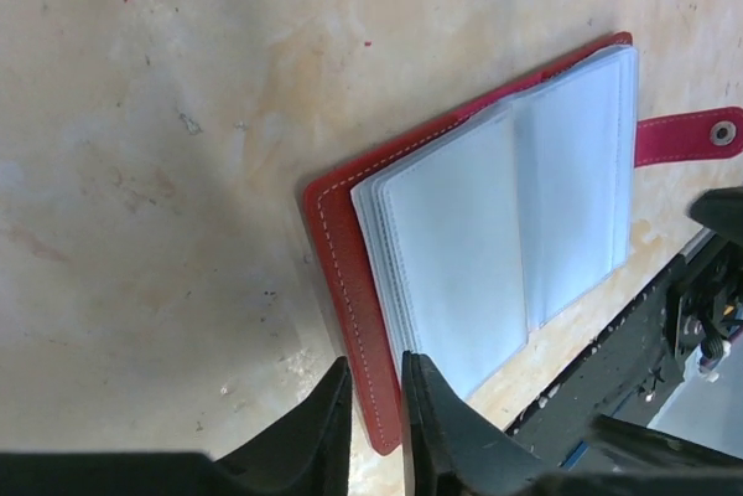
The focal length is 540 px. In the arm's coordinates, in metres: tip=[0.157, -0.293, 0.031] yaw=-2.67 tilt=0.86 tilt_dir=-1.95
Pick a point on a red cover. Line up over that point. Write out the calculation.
Red cover: pixel (675, 135)
Going straight down, the gripper lands at: (349, 348)
Offset right in the picture ≈ 0.165 m
Offset up in the picture ≈ 0.058 m
Picture right, in the arm's axes = (cos(yaw), sin(yaw)) = (cos(-2.67), sin(-2.67)) = (-0.891, -0.454)
Picture up, in the arm's axes = (-sin(yaw), cos(yaw)) = (0.454, -0.891)
Move = offset right × picture right + offset up × picture up = 0.165 × (-0.891, -0.454) + 0.058 × (0.454, -0.891) = (-0.121, -0.127) m
Goal = tip + move = (0.157, -0.293) + (-0.121, -0.127) = (0.036, -0.420) m
Distance to move = √((-0.121)² + (-0.127)²) = 0.175 m
Already lined up (within 0.02 m)? 0.175 ≥ 0.02, so no
